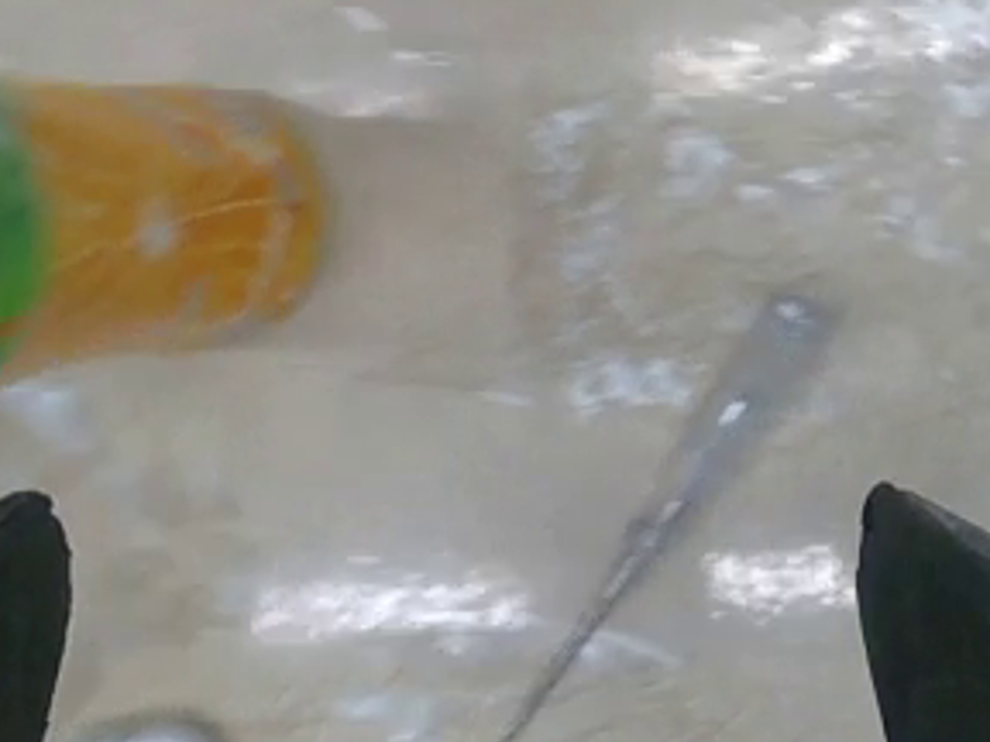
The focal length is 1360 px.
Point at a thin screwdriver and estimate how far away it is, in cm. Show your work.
Position in the image: (782, 345)
Opposite edges: (535, 716), (813, 299)
Size in the image = sqrt((813 - 535)^2 + (716 - 299)^2) = 501 px
Physical size: about 12.4 cm
Depth = focal length * physical size / size in the image = 1360 * 12.4 / 501 = 33.7 cm
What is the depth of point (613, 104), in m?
0.315
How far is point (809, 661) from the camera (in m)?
0.317
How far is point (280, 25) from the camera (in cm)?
33.6
